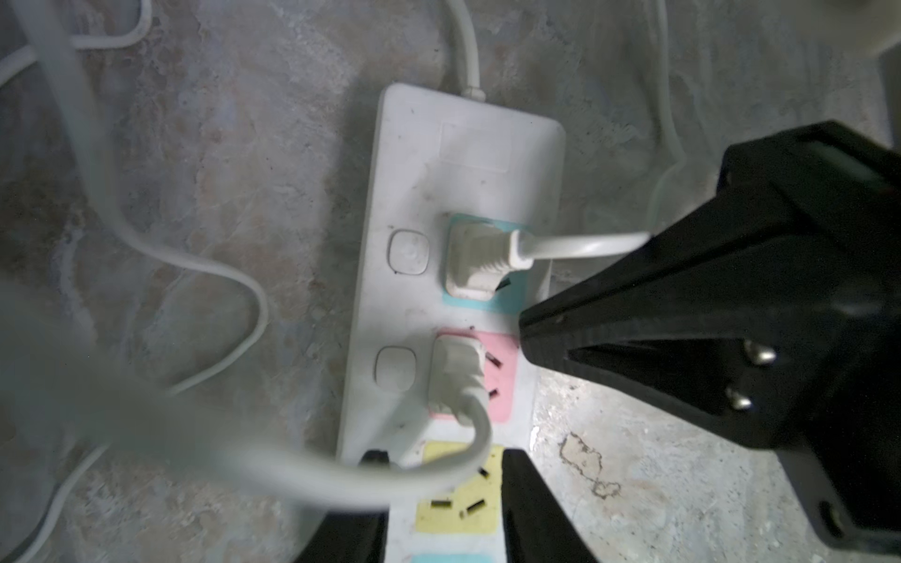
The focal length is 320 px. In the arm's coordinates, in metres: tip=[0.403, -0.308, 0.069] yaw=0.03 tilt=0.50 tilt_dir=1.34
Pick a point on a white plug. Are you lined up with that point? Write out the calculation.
White plug: pixel (458, 353)
Where the gripper would land: (435, 419)
Offset right in the image ≈ 0.007 m
Offset up in the image ≈ 0.027 m
Image right, in the arm's axes = (cos(yaw), sin(yaw)) = (cos(0.03), sin(0.03)) = (1.000, 0.030)
Image up, in the arm's axes = (-sin(yaw), cos(yaw)) = (-0.030, 1.000)
Move = offset right × image right + offset up × image up = 0.007 × (1.000, 0.030) + 0.027 × (-0.030, 1.000) = (0.006, 0.027) m
Goal = tip + move = (0.403, -0.308) + (0.006, 0.027) = (0.409, -0.281) m
Length of the move = √(0.006² + 0.027²) = 0.028 m
Lined up (within 0.02 m)? 0.028 ≥ 0.02, so no
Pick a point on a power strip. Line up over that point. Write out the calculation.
Power strip: pixel (464, 157)
Where the gripper would land: (435, 419)
Offset right in the image ≈ 0.011 m
Offset up in the image ≈ 0.097 m
Image right, in the arm's axes = (cos(yaw), sin(yaw)) = (cos(0.03), sin(0.03)) = (1.000, 0.030)
Image up, in the arm's axes = (-sin(yaw), cos(yaw)) = (-0.030, 1.000)
Move = offset right × image right + offset up × image up = 0.011 × (1.000, 0.030) + 0.097 × (-0.030, 1.000) = (0.008, 0.097) m
Goal = tip + move = (0.403, -0.308) + (0.008, 0.097) = (0.411, -0.211) m
Length of the move = √(0.008² + 0.097²) = 0.097 m
Already lined up (within 0.02 m)? 0.097 ≥ 0.02, so no
